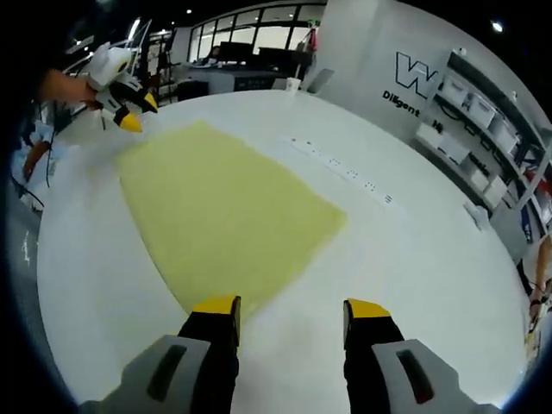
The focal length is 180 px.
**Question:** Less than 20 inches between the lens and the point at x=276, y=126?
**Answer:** yes

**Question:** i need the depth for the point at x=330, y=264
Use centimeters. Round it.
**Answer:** 19 centimeters, roughly.

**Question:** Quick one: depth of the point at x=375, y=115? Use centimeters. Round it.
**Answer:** I'd estimate 195 centimeters.

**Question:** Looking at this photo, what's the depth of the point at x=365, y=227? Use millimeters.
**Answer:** 238 millimeters or so.

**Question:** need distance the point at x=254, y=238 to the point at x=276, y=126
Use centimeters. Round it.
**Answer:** I'd say 33 centimeters.

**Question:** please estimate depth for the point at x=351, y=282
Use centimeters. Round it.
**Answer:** The camera is 18 centimeters from the point at x=351, y=282.

